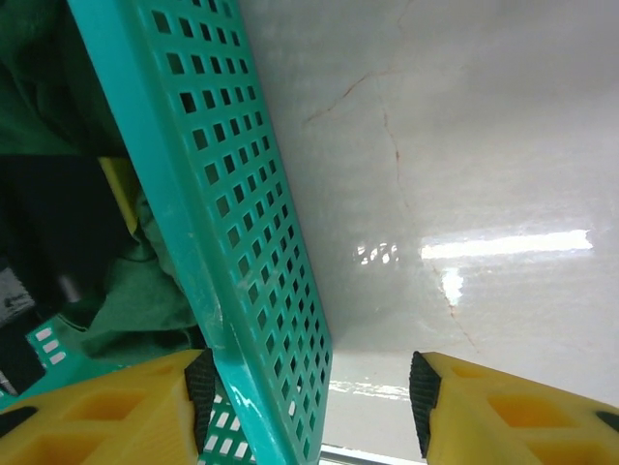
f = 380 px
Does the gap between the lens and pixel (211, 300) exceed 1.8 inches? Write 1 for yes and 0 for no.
1
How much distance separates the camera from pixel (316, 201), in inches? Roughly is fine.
about 7 inches
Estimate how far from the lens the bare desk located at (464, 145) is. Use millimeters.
about 151 millimeters
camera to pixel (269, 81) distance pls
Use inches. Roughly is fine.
about 7 inches
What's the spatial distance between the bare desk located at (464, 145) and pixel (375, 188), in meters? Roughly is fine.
about 0.04 meters
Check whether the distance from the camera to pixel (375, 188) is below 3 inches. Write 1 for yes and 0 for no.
0
